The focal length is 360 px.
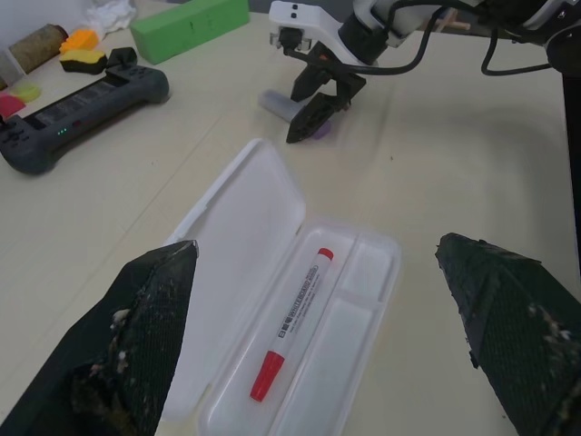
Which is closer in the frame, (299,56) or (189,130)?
(299,56)

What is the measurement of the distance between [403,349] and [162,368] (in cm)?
22.9

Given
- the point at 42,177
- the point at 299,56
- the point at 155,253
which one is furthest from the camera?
the point at 42,177

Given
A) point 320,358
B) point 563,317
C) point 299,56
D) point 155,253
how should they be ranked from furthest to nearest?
point 299,56 → point 320,358 → point 155,253 → point 563,317

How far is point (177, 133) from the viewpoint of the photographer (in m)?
0.45

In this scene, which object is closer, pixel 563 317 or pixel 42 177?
pixel 563 317

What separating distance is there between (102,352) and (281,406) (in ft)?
0.71

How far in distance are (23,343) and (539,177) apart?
1.609ft

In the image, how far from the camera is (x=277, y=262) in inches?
11.97

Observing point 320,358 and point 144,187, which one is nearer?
point 320,358

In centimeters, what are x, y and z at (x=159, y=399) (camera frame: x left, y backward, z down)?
(2.7, -7.3, 3.6)

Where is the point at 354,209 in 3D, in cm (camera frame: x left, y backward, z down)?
(-6.1, -34.6, -1.1)

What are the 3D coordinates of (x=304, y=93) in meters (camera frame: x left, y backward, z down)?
(-0.016, -0.411, -0.146)

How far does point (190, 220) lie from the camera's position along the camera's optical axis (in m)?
0.23

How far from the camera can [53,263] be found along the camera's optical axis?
13.20 inches

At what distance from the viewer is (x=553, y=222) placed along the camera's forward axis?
322 mm

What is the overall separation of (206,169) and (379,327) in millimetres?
247

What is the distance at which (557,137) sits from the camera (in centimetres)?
38.9

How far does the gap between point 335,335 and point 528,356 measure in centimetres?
21.6

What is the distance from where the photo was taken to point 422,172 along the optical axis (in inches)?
14.55

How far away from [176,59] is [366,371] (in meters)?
0.54

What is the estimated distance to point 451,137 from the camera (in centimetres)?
39.9

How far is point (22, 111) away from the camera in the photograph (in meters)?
0.51
